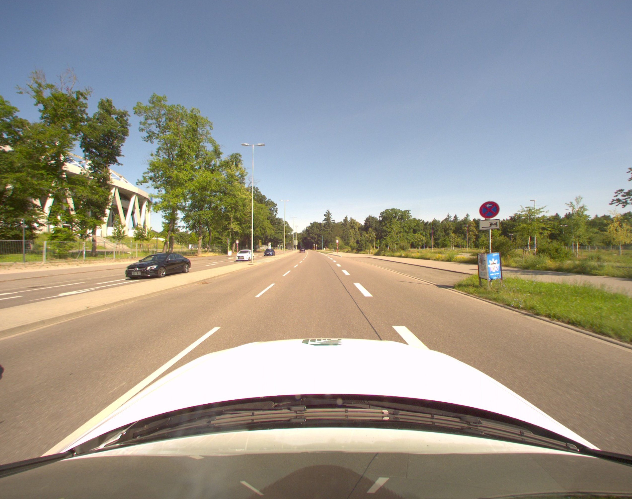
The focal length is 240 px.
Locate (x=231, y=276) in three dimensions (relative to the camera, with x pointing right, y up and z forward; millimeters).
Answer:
(-4689, -1479, 13461)

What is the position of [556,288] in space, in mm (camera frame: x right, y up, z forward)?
(6716, -1075, 6686)

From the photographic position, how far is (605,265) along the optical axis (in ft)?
37.0

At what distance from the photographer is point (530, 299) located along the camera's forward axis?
598 cm

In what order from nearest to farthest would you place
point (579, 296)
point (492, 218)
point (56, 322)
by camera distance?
point (56, 322) → point (579, 296) → point (492, 218)

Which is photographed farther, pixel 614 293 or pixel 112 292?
pixel 112 292

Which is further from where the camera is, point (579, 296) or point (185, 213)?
point (185, 213)

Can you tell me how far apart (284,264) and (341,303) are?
52.1 ft

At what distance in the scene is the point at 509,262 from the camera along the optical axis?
639 inches

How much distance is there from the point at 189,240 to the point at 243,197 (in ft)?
118

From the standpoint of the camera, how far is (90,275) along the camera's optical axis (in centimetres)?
1599

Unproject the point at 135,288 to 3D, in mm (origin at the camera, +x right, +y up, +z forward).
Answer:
(-6553, -1410, 8900)

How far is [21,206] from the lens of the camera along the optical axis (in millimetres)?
31524

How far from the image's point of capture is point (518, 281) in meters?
8.54

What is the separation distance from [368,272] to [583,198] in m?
33.8

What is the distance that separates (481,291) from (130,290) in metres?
11.6

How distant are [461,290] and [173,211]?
34.8 metres

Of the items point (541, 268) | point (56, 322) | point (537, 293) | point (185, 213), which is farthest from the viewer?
point (185, 213)

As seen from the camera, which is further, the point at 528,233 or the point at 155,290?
the point at 528,233

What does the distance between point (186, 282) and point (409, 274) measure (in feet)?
36.1

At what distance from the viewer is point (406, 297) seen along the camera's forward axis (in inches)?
280

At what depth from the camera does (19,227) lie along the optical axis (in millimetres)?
30338

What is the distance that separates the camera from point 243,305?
638 cm
